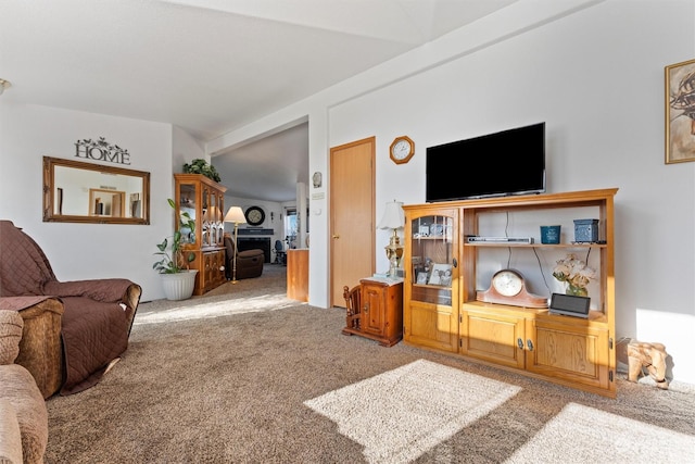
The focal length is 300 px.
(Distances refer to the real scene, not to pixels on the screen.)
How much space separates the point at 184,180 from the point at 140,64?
79.3 inches

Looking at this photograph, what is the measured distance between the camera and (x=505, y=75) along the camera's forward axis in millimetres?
2475

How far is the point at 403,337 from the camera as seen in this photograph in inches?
102

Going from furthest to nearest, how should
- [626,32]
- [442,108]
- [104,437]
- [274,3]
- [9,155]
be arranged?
[9,155]
[442,108]
[274,3]
[626,32]
[104,437]

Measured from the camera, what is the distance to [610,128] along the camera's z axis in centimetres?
205

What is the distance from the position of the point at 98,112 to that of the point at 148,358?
12.0 feet

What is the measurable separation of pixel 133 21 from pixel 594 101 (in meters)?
3.57

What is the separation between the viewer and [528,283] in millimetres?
2322

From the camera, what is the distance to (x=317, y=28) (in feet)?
8.52

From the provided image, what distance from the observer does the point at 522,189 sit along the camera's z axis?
2135mm

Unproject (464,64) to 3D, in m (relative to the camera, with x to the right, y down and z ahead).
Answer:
(1.05, -1.50, 2.70)

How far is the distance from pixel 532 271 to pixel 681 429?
1.10 metres

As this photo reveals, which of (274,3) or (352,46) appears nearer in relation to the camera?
(274,3)

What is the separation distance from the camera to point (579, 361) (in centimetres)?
179

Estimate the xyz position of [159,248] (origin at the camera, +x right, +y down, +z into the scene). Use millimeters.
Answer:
(-2844, 246, 4531)

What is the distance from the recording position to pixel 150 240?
14.8 feet

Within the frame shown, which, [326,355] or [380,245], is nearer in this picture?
[326,355]

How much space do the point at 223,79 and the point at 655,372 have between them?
4415 mm

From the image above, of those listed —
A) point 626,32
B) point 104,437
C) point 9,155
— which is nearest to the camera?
point 104,437

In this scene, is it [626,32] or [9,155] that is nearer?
[626,32]

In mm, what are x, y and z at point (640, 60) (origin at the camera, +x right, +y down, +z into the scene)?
(1906, -1118, 1955)

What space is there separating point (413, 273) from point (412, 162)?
1175 millimetres

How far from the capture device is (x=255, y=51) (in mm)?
2885
